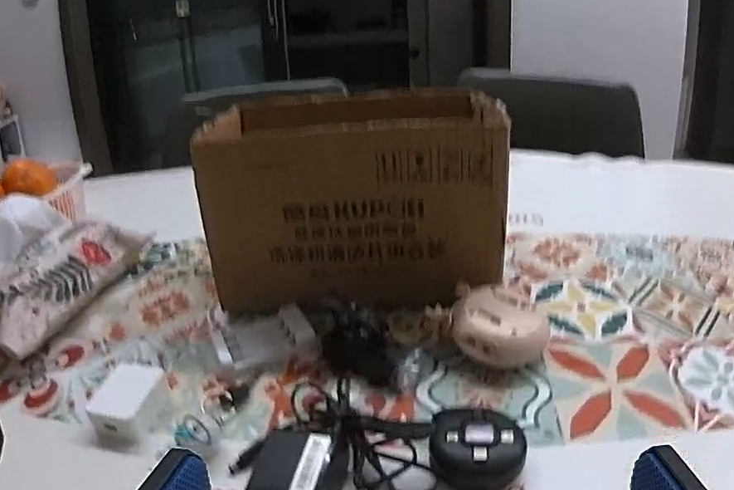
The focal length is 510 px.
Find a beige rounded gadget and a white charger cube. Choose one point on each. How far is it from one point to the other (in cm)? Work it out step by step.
Beige rounded gadget: pixel (498, 331), depth ≈ 33.1 cm
White charger cube: pixel (121, 402), depth ≈ 29.0 cm
Difference across the image ≈ 25.1 cm
Depth difference = 33.1 − 29.0 = 4.1 cm
Distance = √(difference across the image² + depth difference²) = √(25.1² + 4.1²) = 25.4 cm
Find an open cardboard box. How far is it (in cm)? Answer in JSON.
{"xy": [353, 198], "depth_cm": 34.9}
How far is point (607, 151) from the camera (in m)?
0.89
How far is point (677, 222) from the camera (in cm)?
55.7
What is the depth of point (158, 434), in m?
0.30
